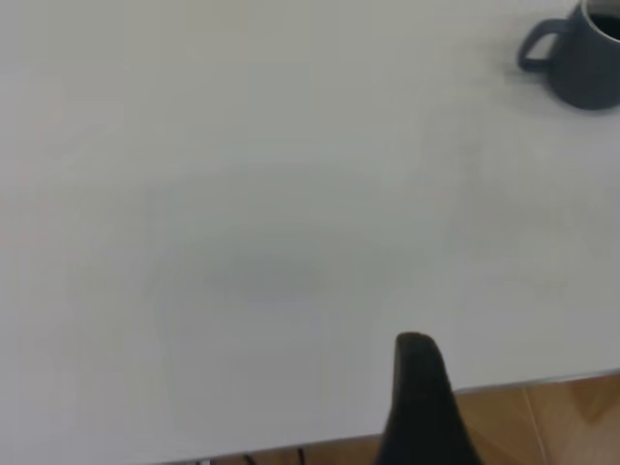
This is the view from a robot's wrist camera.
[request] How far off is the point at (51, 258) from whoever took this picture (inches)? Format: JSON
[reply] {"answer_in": 20.3}
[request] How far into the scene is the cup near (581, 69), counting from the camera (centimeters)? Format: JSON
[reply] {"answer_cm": 53.8}
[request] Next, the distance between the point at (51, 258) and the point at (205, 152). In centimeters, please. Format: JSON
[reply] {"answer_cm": 16.4}
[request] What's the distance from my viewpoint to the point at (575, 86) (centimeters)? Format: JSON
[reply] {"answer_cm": 55.8}
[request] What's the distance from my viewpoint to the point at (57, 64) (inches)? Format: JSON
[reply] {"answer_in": 23.8}
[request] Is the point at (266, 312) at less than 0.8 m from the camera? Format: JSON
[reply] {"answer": true}
